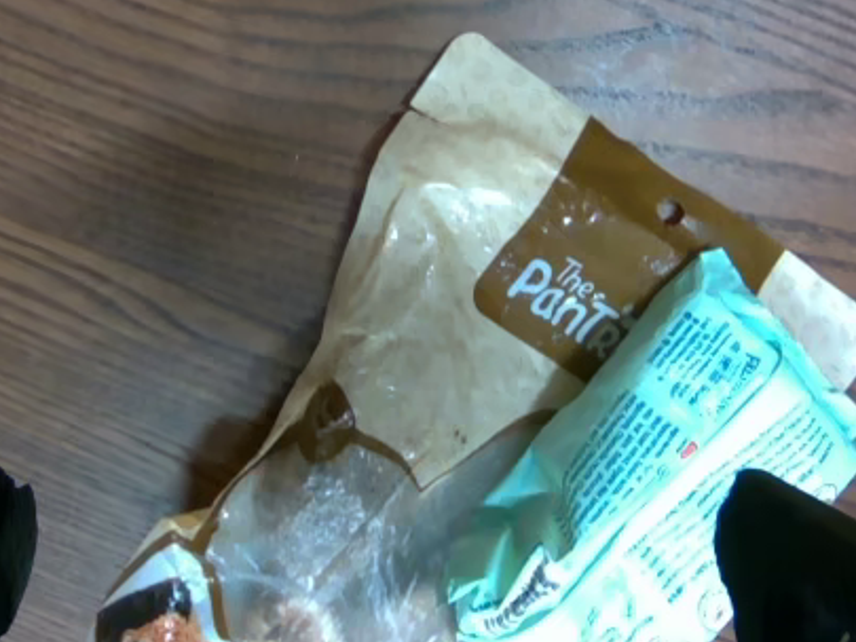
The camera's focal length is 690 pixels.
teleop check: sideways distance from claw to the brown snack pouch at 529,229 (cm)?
Looks like 4.8 cm right.
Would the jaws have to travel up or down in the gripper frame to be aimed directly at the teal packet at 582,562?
The gripper should go down.
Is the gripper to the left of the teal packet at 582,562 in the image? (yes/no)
yes
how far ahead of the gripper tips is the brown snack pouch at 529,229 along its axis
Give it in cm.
Looks like 9.8 cm.
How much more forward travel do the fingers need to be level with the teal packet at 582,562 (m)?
Close to 0.050 m.
